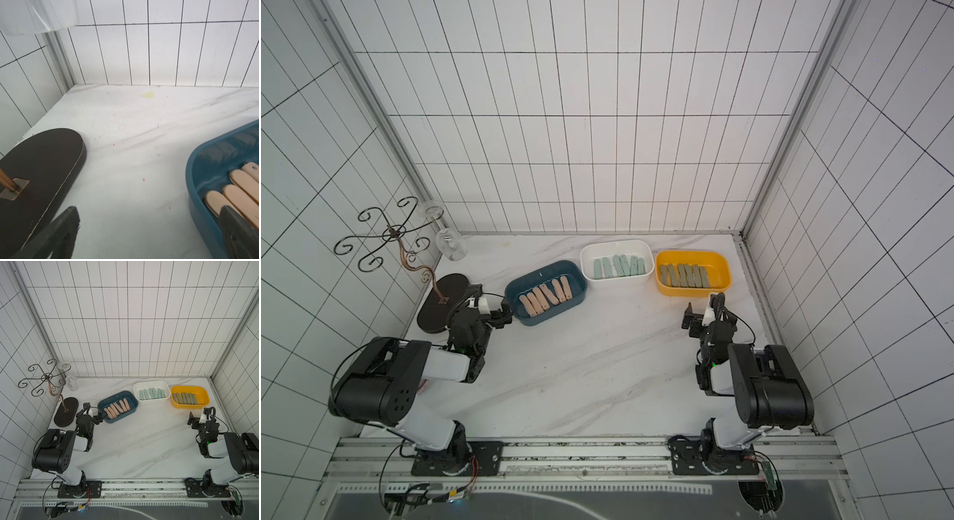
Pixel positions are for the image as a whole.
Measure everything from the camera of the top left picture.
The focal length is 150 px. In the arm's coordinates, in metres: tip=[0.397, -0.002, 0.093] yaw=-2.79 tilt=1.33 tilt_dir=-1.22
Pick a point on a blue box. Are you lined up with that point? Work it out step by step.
Blue box: at (213, 154)
Spot straight below the gripper: (147, 247)
Gap right in the picture ≈ 0.075 m
Gap up in the picture ≈ 0.067 m
Picture right, in the arm's axes = (cos(yaw), sin(yaw)) = (cos(-2.79), sin(-2.79)) = (-0.939, -0.344)
Picture up, in the arm's axes = (-sin(yaw), cos(yaw)) = (0.344, -0.939)
Move = gap right × picture right + gap up × picture up = 0.075 × (-0.939, -0.344) + 0.067 × (0.344, -0.939) = (-0.047, -0.089) m
Goal = tip + move = (0.397, -0.002) + (-0.047, -0.089) = (0.350, -0.091) m
Length of the move = √((-0.047)² + (-0.089)²) = 0.101 m
Lined up (within 0.02 m)? 0.101 ≥ 0.02, so no
